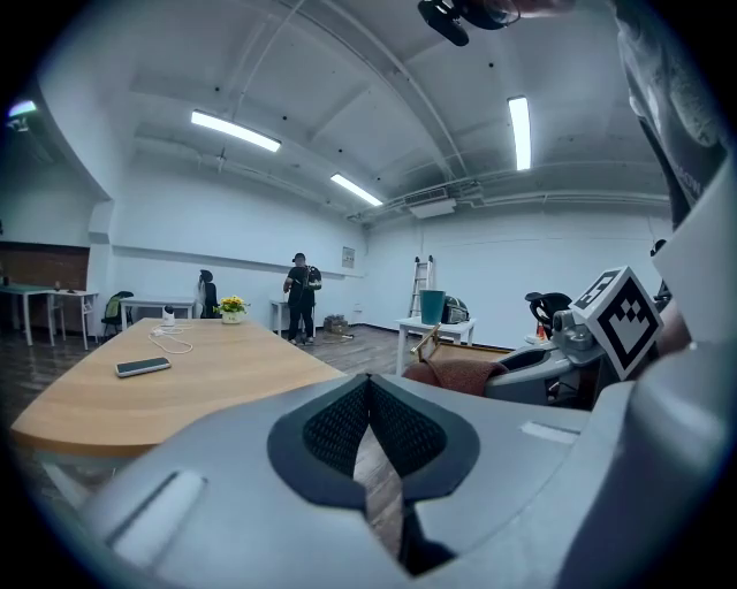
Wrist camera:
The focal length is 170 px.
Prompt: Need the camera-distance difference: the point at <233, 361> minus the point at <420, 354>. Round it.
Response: Approximately -47 centimeters.

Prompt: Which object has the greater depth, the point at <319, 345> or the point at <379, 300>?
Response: That would be the point at <379, 300>.

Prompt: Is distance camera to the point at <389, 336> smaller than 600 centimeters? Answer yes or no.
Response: Yes

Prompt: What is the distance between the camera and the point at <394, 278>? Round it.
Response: It's 436 centimeters away.

